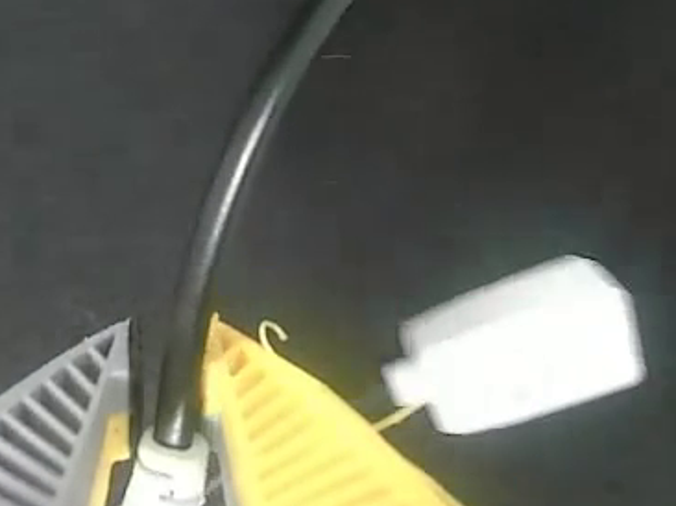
[INFO] object length the white outlet socket: 0.066 m
[INFO] distance from camera to the white outlet socket: 0.214 m
